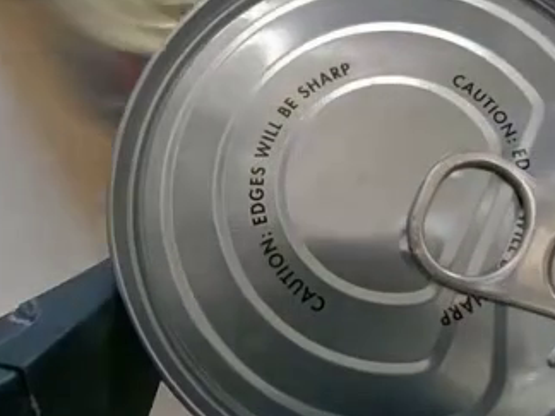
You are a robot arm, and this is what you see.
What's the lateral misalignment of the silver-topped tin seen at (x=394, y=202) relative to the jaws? left: 4 mm
